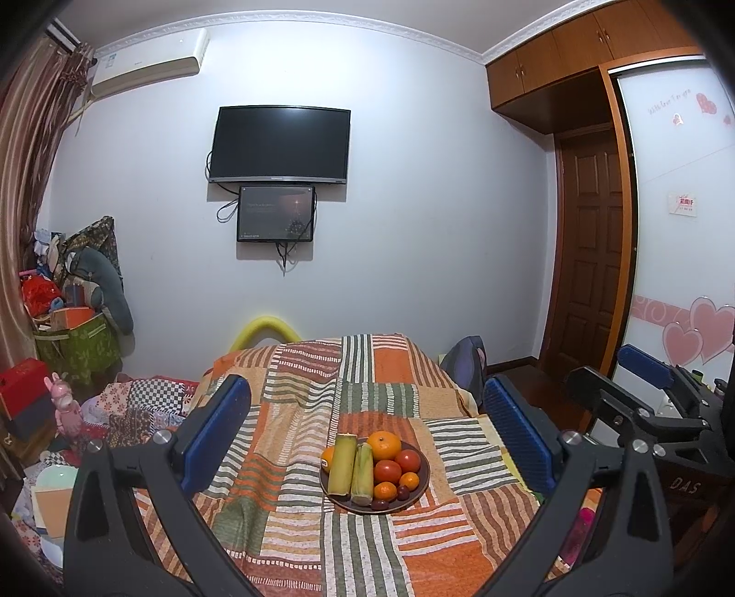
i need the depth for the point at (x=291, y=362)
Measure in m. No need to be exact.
0.7 metres
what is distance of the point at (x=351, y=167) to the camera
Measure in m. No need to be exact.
1.4 metres
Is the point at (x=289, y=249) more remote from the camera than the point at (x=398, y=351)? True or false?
True
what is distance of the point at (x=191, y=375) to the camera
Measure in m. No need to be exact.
1.4 metres
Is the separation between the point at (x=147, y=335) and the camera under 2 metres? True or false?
True
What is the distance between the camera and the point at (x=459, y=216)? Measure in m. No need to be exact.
1.7 metres
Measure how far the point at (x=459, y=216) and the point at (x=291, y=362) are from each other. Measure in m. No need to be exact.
1.4 metres
